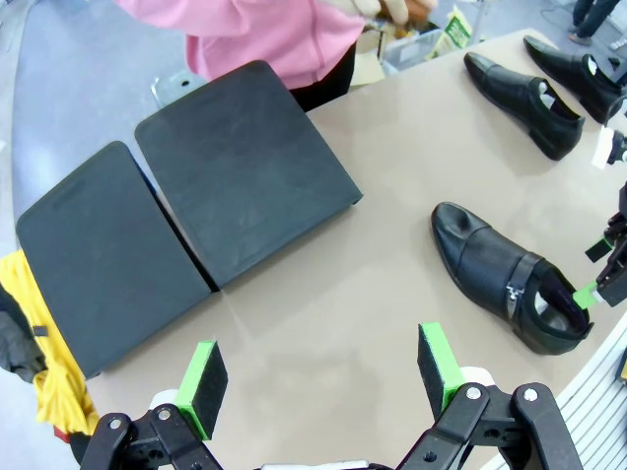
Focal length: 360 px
Estimate the distance between the camera and the point at (x=579, y=298). Measure in millimeters.
Answer: ~332 mm.
How far is the point at (x=16, y=155) to the point at (x=579, y=298)? Measure in millimeters.
Answer: ~2843 mm.
Looking at this photo, what's the depth of the point at (x=546, y=325)? Measure in millimeters.
Answer: ~364 mm.
Between the point at (x=528, y=378) and the point at (x=546, y=325), how far is it? Measure in millimeters.
Answer: ~101 mm.
Not the pixel distance, the real one: how far is the point at (x=18, y=153) from the point at (x=520, y=128)? Measure in millimeters.
Answer: ~2734 mm.
Find the distance between the point at (x=400, y=222) and the camera. Measure in millimeters.
Answer: ~504 mm.
the point at (x=528, y=378) further than 300 mm from cam
(yes/no)
Answer: Yes.
Camera-to-point at (x=18, y=153) range? Measure in millimeters.
Answer: ~1806 mm.
